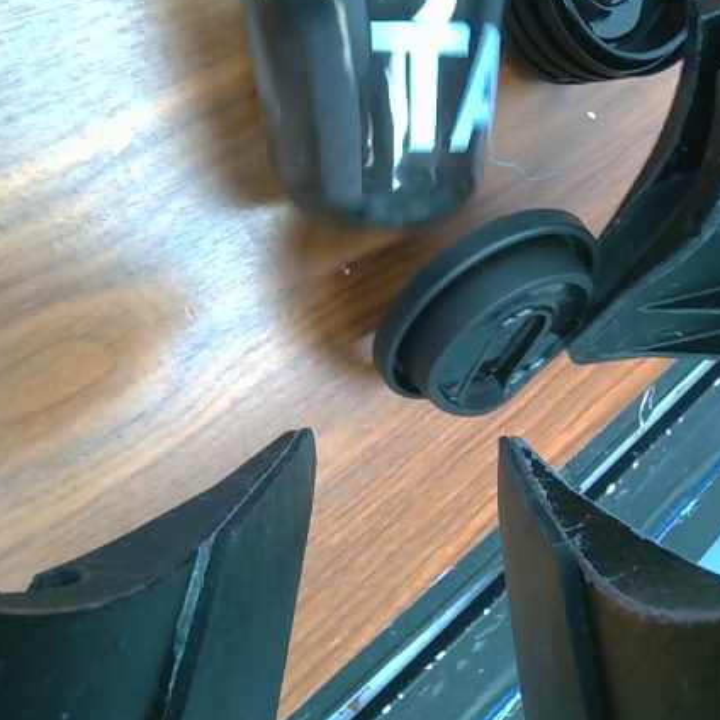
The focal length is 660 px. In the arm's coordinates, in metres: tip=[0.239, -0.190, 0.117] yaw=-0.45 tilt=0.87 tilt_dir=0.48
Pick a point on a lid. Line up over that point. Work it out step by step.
Lid: at (476, 325)
Spot straight below the gripper: (237, 358)
Gap right in the image ≈ 0.052 m
Gap up in the image ≈ 0.017 m
Image right, in the arm's axes = (cos(yaw), sin(yaw)) = (cos(-0.45), sin(-0.45)) = (0.900, -0.435)
Image up, in the arm's axes = (-sin(yaw), cos(yaw)) = (0.435, 0.900)
Move = gap right × image right + gap up × image up = 0.052 × (0.900, -0.435) + 0.017 × (0.435, 0.900) = (0.054, -0.007) m
New position = tip + move = (0.239, -0.190) + (0.054, -0.007) = (0.293, -0.197) m
Distance to move = √(0.054² + (-0.007)²) = 0.054 m
Lined up before the move (within 0.02 m)? 0.054 ≥ 0.02, so no
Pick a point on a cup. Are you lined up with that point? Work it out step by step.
Cup: at (374, 16)
Spot straight below the gripper: (237, 358)
Gap right in the image ≈ 0.012 m
Gap up in the image ≈ 0.099 m
Image right, in the arm's axes = (cos(yaw), sin(yaw)) = (cos(-0.45), sin(-0.45)) = (0.900, -0.435)
Image up, in the arm's axes = (-sin(yaw), cos(yaw)) = (0.435, 0.900)
Move = gap right × image right + gap up × image up = 0.012 × (0.900, -0.435) + 0.099 × (0.435, 0.900) = (0.054, 0.084) m
New position = tip + move = (0.239, -0.190) + (0.054, 0.084) = (0.293, -0.106) m
Distance to move = √(0.054² + 0.084²) = 0.100 m
Lined up (within 0.02 m)? 0.100 ≥ 0.02, so no
